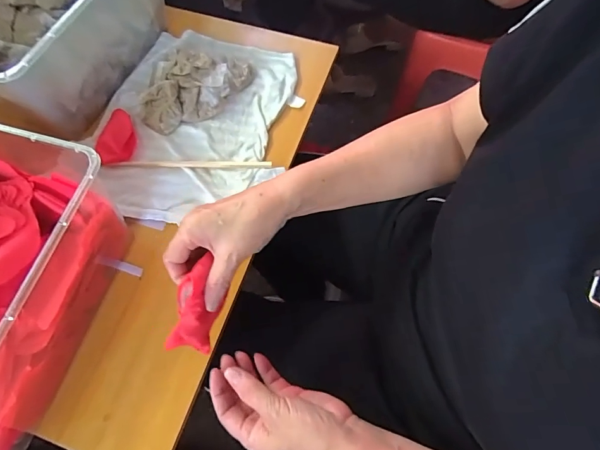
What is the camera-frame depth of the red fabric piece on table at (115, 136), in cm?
49.8
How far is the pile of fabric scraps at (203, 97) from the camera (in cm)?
52.2
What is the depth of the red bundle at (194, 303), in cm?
35.1
